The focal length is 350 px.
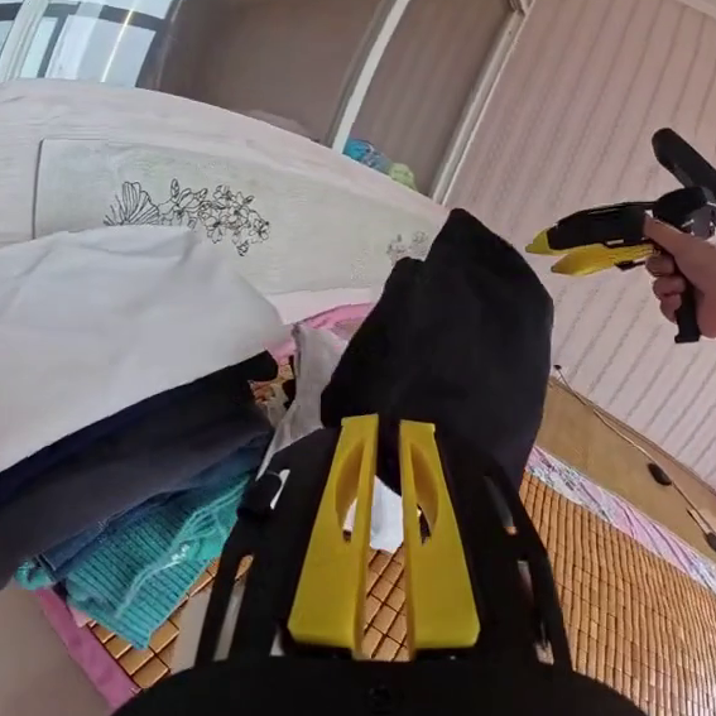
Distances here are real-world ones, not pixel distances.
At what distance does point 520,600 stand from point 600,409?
1970mm

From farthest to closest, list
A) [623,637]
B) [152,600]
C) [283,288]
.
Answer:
[283,288] > [623,637] > [152,600]

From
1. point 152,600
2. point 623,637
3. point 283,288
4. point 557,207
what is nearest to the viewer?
point 152,600

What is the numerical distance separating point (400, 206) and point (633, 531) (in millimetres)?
1355

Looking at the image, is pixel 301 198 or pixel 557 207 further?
pixel 557 207

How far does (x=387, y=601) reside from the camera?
41.0 centimetres

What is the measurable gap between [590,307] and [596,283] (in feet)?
0.406

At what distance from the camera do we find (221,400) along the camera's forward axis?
0.315 m

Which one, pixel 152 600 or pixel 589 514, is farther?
pixel 589 514

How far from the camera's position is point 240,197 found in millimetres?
794

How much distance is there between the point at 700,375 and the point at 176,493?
2105 millimetres

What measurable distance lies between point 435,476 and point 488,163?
6.226ft

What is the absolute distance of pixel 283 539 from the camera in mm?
73

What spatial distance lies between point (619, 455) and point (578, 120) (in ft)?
5.120

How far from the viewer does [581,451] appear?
107.0cm

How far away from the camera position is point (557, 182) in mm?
1432

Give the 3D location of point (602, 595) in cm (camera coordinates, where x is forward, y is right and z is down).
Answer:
(49.7, 49.5, 46.7)

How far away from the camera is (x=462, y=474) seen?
9.0 cm

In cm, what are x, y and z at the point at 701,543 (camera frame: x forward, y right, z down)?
(76.0, 123.2, 61.5)

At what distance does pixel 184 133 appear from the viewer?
0.609 meters

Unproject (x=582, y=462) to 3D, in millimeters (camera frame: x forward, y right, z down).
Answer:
(989, 745, 328)

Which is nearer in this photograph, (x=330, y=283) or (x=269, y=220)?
(x=269, y=220)

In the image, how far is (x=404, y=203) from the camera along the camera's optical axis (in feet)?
4.345
